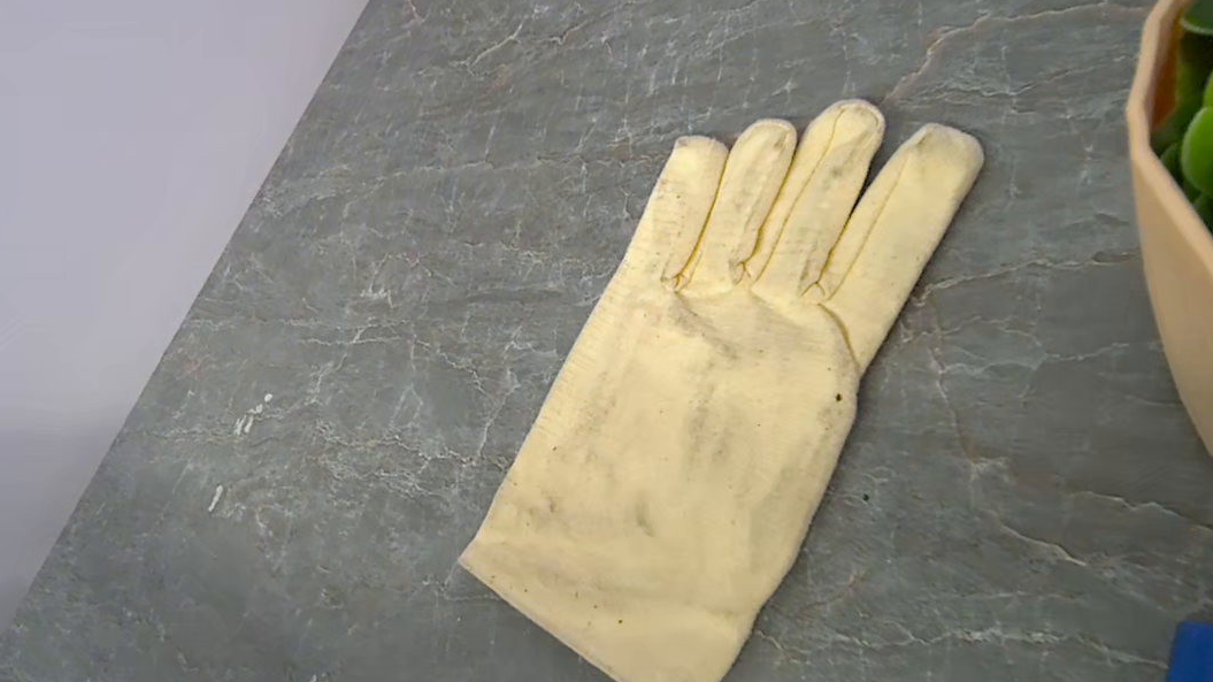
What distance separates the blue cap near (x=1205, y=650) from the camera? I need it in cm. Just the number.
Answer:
20.5
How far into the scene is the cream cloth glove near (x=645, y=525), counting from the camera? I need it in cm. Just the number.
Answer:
31.6
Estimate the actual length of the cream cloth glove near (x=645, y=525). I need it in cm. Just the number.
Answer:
24.4
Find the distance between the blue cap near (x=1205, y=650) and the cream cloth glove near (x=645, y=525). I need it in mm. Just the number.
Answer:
171
